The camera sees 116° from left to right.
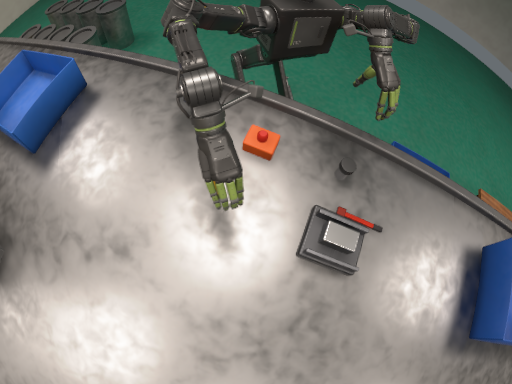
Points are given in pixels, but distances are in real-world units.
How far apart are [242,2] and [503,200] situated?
4064 mm

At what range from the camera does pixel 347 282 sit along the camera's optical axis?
680 mm

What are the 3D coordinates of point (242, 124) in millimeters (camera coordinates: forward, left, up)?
(842, 46, 231)

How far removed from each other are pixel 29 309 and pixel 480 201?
70.31 inches

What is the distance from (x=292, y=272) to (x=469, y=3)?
6997 millimetres

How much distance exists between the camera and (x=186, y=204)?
720mm

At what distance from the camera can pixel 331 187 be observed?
0.788 m

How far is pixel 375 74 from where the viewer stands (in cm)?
52.1

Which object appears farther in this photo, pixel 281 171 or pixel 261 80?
pixel 261 80

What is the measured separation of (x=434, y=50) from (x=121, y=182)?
4.510 m

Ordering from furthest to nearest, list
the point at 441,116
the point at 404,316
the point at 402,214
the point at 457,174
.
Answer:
the point at 441,116 > the point at 457,174 > the point at 402,214 > the point at 404,316

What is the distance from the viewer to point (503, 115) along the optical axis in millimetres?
2633

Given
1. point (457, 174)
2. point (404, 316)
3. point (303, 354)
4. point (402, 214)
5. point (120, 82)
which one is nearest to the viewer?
point (303, 354)

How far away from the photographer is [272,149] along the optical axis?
758 millimetres

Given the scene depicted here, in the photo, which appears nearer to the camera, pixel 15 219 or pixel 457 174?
pixel 15 219

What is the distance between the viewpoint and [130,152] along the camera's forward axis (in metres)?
0.763

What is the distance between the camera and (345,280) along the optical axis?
0.682m

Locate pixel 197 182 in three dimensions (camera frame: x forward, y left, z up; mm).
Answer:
(749, 177, 29)

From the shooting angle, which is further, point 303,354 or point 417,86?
point 417,86

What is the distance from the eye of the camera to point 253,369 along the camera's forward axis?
1.861ft

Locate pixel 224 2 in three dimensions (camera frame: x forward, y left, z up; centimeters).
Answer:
(259.7, 40.5, 243.6)

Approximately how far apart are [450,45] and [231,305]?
538.0 cm

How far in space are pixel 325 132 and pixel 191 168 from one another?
482 mm
